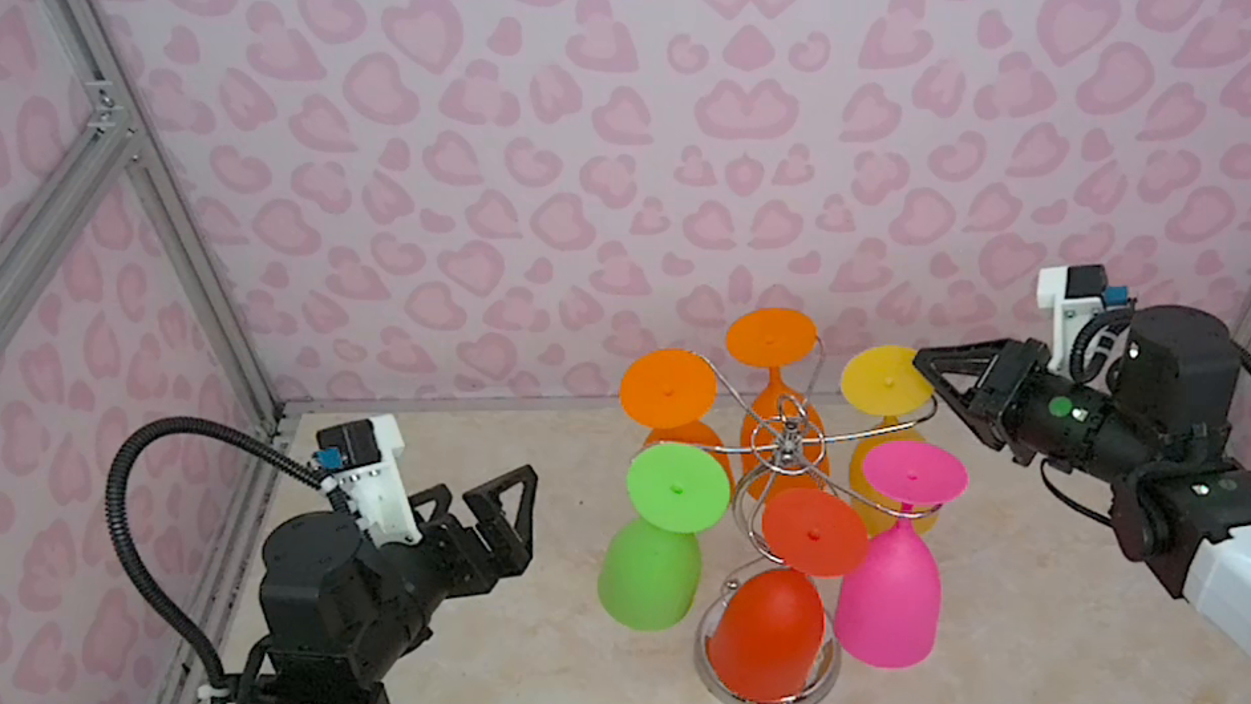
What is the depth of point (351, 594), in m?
0.59
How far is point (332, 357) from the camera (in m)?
1.21
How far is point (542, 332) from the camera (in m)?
1.19
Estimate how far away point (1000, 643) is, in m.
1.02
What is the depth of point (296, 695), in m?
0.61
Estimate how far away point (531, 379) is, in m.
1.24
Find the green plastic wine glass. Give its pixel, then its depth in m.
(676, 492), 0.712 m
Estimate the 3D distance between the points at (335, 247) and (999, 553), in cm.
80.3
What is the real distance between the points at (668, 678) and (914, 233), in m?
0.55
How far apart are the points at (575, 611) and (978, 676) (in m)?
0.41
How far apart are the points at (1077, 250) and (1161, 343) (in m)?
0.55
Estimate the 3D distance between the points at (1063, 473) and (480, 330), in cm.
71.7
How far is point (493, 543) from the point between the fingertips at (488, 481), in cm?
9.7
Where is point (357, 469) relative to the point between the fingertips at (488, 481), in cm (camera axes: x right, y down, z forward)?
-6.2, -0.7, -11.8
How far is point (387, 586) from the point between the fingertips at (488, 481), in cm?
14.5
